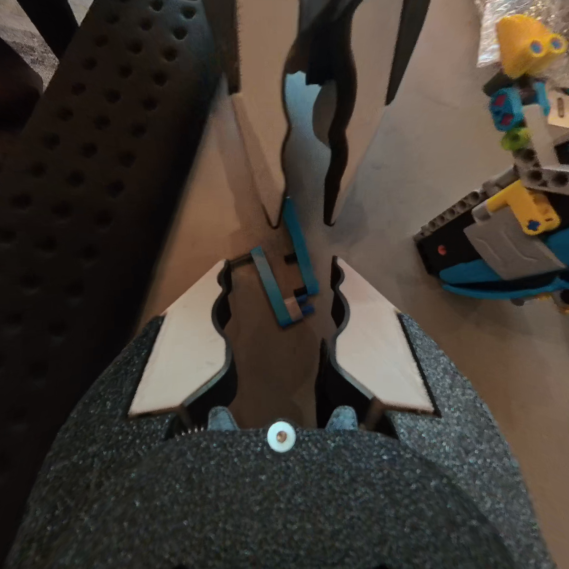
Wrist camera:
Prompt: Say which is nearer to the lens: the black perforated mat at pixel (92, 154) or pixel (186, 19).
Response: the black perforated mat at pixel (92, 154)

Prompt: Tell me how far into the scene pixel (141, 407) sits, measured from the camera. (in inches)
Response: about 2.4 inches

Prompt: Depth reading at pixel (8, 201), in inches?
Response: about 5.5 inches

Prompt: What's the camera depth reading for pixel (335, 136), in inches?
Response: about 4.9 inches

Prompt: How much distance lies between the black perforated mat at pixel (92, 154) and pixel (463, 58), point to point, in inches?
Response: about 12.4 inches

